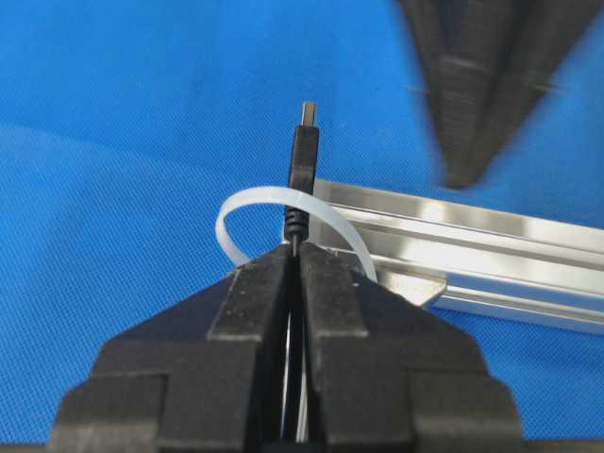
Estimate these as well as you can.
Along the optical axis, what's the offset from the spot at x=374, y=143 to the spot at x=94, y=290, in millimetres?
-37 millimetres

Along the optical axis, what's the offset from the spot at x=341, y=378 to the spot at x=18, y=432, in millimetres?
102 millimetres

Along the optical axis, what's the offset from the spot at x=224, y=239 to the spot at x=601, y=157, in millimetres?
69 millimetres

